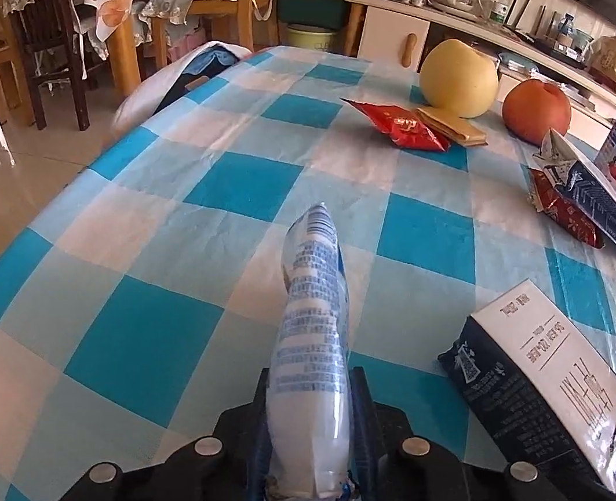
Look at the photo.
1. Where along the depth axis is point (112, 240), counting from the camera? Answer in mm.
170 mm
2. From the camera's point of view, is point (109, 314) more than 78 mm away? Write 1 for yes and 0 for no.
1
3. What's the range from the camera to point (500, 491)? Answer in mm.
58 mm
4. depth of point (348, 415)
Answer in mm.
80 mm
